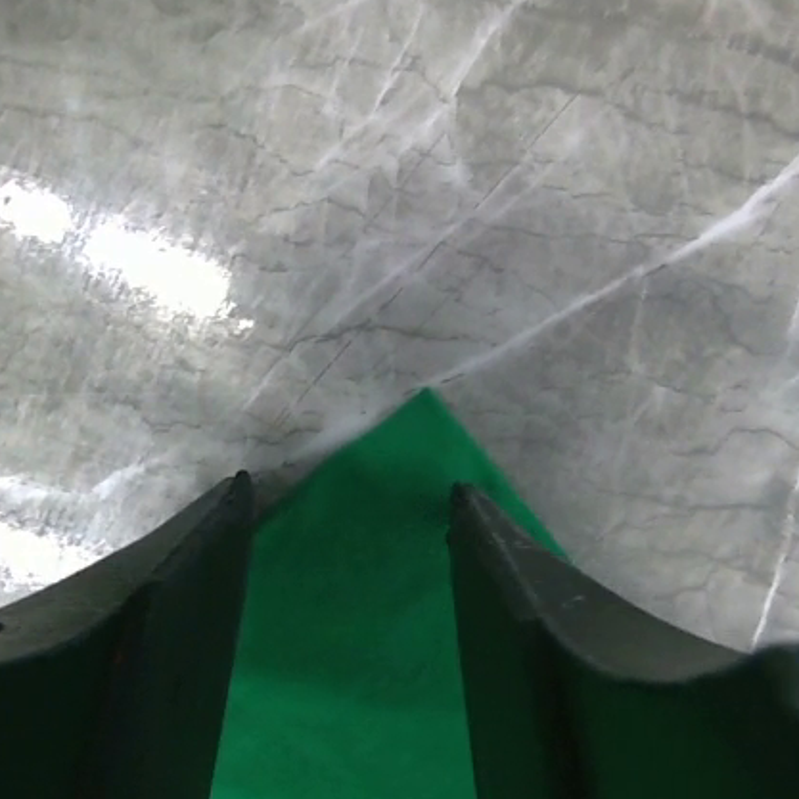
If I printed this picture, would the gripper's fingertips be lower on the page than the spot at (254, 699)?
no
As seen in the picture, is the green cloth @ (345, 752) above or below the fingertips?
below
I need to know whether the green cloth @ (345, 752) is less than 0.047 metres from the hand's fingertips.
no
